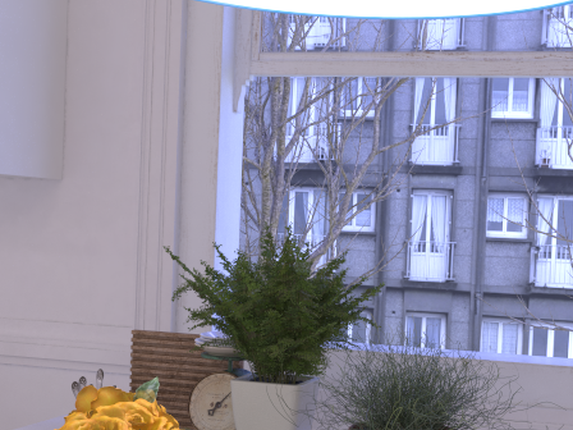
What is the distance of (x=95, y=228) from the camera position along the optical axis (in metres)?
3.25

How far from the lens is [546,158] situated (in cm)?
612

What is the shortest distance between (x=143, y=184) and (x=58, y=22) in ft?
1.70

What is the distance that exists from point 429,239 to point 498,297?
0.50 m

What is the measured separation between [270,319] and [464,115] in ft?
13.2

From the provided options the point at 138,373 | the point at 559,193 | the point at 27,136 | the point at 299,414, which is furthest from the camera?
the point at 559,193

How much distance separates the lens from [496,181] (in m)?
6.20

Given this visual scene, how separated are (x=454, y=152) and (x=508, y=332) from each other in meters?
1.03

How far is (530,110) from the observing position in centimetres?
615

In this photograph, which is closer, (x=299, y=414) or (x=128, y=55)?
(x=299, y=414)

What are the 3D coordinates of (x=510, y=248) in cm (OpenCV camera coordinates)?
(123, 19, 617)

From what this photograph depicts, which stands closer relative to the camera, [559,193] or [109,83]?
[109,83]

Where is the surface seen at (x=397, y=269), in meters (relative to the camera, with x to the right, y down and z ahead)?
(0.63, 0.31, 6.38)

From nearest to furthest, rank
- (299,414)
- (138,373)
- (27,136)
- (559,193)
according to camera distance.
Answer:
(299,414) < (138,373) < (27,136) < (559,193)

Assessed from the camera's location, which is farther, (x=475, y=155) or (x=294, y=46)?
(x=475, y=155)

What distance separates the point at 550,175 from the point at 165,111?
3.42m

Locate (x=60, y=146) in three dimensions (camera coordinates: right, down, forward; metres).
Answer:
(-0.64, -0.19, 3.27)

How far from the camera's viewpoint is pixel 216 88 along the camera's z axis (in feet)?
10.4

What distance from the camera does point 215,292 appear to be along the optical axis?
2.43 metres

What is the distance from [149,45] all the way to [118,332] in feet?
2.64

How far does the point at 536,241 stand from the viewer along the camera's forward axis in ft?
20.1

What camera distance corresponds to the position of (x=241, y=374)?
266 centimetres

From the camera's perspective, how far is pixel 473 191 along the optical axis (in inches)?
246
